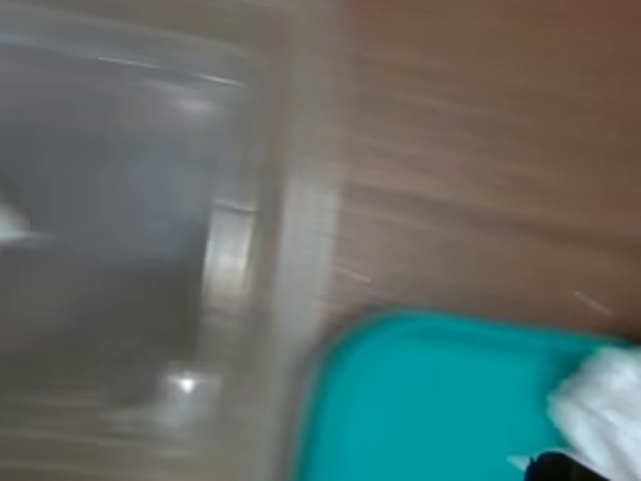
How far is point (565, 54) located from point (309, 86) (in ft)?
0.425

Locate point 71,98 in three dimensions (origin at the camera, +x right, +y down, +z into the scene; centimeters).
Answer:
(-10.8, -6.1, 28.8)

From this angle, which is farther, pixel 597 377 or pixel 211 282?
pixel 597 377

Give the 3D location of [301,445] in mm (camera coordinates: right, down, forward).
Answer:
(-9, 93, 316)

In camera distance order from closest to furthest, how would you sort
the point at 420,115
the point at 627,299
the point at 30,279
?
the point at 30,279, the point at 420,115, the point at 627,299

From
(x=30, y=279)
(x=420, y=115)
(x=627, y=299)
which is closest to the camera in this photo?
(x=30, y=279)

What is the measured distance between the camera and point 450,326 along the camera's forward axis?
1.071 feet

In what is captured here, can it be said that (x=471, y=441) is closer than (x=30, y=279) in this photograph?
No

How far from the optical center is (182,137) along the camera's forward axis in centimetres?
30.1

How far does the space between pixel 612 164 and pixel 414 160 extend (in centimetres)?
10.2

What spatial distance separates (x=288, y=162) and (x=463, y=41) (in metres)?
0.104

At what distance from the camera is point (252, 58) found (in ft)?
1.023

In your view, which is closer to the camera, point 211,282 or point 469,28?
point 211,282

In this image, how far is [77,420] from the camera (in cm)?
29.2

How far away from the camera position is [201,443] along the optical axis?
30.5 cm

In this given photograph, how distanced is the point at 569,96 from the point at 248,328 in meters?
0.194

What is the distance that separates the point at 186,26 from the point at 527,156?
17.4 cm

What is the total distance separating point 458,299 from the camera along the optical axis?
1.109ft

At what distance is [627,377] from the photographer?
0.335 meters

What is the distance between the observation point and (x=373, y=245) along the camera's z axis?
328mm

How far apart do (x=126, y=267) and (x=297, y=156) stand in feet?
0.303

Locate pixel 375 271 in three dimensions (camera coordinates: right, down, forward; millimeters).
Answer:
(25, 14, 328)

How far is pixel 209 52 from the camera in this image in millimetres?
301
